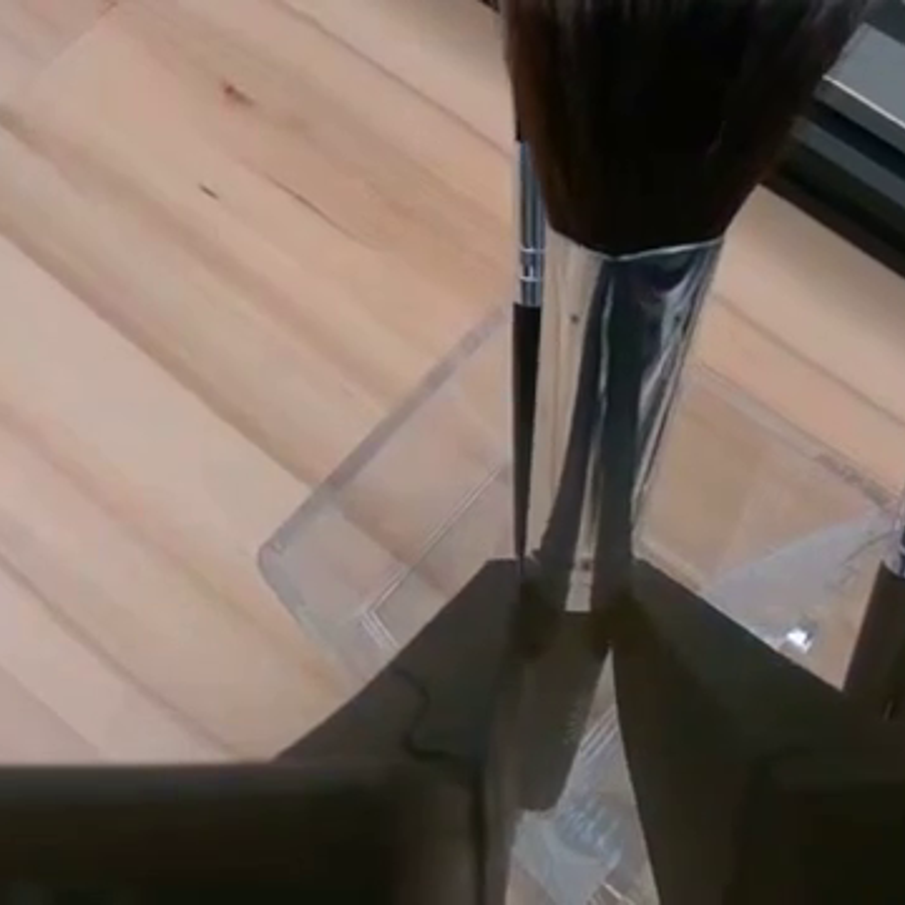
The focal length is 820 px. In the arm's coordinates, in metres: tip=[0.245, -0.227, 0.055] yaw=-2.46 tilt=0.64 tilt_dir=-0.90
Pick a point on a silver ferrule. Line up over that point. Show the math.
Silver ferrule: at (614, 378)
Going straight down, the gripper lands at: (571, 593)
Error right in the picture: about 0.001 m
Error up in the picture: about 0.015 m
Picture right, in the arm's axes = (cos(yaw), sin(yaw)) = (cos(-2.46), sin(-2.46)) = (-0.777, -0.630)
Picture up, in the arm's axes = (-sin(yaw), cos(yaw)) = (0.630, -0.777)
Move = error right * picture right + error up * picture up = 0.001 * (-0.777, -0.630) + 0.015 * (0.630, -0.777) = (0.009, -0.012) m
Target = tip + move = (0.245, -0.227) + (0.009, -0.012) = (0.254, -0.239) m
Distance to move = sqrt(0.009^2 + (-0.012)^2) = 0.015 m
Lined up before moving (within 0.02 m)? 0.015 < 0.02, so yes
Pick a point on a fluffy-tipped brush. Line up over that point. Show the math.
Fluffy-tipped brush: at (664, 101)
Going straight down, the gripper lands at: (571, 593)
Error right in the picture: about 0.001 m
Error up in the picture: about 0.029 m
Picture right, in the arm's axes = (cos(yaw), sin(yaw)) = (cos(-2.46), sin(-2.46)) = (-0.777, -0.630)
Picture up, in the arm's axes = (-sin(yaw), cos(yaw)) = (0.630, -0.777)
Move = error right * picture right + error up * picture up = 0.001 * (-0.777, -0.630) + 0.029 * (0.630, -0.777) = (0.017, -0.023) m
Target = tip + move = (0.245, -0.227) + (0.017, -0.023) = (0.262, -0.250) m
Distance to move = sqrt(0.017^2 + (-0.023)^2) = 0.029 m
Lined up before moving (within 0.02 m)? 0.029 >= 0.02, so no
